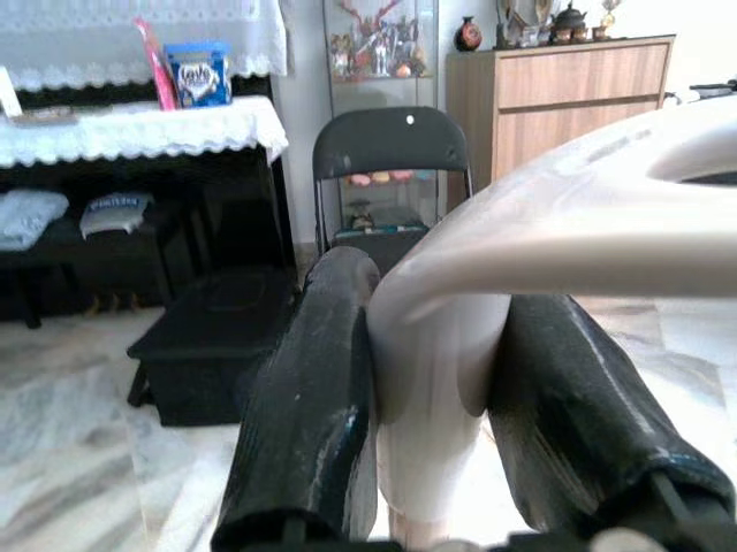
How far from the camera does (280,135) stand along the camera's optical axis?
4.184 ft

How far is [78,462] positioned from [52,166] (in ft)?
2.534

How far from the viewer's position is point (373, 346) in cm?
7.1

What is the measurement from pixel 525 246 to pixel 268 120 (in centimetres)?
127.4

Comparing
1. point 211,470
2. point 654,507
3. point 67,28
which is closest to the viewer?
point 654,507

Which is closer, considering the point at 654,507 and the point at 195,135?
the point at 654,507

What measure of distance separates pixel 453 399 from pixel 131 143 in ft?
4.460

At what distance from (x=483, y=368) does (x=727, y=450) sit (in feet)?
4.158

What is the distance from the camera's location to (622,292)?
6.3cm

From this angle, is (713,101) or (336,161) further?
(336,161)

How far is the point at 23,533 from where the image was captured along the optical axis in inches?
36.41

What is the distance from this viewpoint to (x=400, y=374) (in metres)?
0.071

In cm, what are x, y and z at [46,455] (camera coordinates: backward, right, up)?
(-109.3, -76.3, -45.0)

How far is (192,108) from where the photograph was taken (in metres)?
1.270

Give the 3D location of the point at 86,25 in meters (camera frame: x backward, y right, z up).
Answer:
(-1.327, -0.806, 0.688)

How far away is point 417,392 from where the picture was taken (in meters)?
0.072

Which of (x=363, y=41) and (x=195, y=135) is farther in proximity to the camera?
(x=363, y=41)

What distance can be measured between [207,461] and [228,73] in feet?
3.522

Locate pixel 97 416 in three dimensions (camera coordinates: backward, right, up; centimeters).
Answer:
(-120.6, -71.0, -39.4)

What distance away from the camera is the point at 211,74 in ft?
4.098

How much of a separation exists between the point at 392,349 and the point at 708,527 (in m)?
0.049

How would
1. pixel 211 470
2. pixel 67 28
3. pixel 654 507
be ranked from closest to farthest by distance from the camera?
pixel 654 507 < pixel 211 470 < pixel 67 28

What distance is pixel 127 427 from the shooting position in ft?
3.820
